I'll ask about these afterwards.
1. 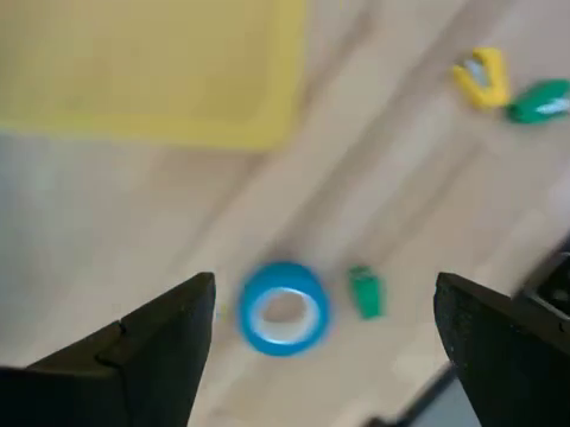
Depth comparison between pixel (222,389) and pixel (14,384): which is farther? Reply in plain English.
I'd go with pixel (222,389).
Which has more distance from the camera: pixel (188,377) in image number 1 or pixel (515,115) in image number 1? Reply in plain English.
Pixel (515,115) in image number 1 sits farther back.
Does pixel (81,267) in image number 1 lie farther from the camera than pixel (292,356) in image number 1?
Nope
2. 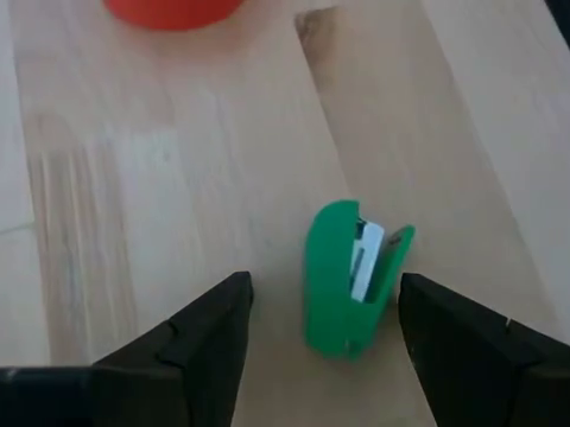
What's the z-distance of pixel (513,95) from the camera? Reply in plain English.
Depth: 126 mm.
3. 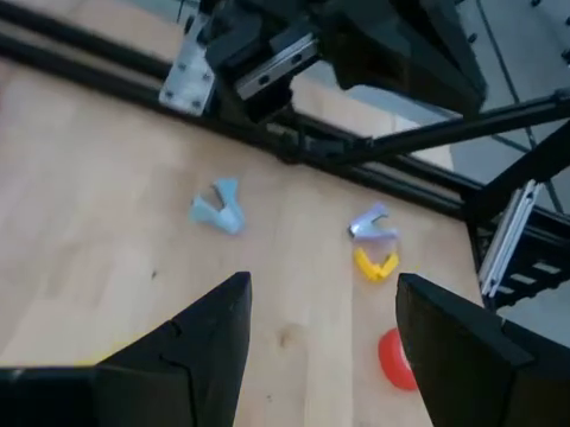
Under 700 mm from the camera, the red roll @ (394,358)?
Yep
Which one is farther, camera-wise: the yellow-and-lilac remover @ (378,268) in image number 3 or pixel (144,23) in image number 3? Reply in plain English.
The farther one is pixel (144,23) in image number 3.
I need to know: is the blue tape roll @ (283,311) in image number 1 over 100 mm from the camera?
Yep
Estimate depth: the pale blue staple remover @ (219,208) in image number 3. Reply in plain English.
It's roughly 405 mm from the lens.
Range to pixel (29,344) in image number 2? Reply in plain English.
Roughly 105 mm.
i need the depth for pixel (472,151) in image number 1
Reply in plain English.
I'd estimate 265 mm.
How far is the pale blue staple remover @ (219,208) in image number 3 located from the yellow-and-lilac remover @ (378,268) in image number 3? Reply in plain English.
~185 mm
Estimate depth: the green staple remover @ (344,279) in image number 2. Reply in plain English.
Approximately 94 mm.
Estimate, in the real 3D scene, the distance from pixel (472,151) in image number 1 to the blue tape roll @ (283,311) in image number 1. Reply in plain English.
Around 171 mm, point to point.
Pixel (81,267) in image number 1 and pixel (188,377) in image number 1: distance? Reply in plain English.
Best guess: 207 mm.
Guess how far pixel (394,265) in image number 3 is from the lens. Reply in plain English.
Depth: 437 mm.
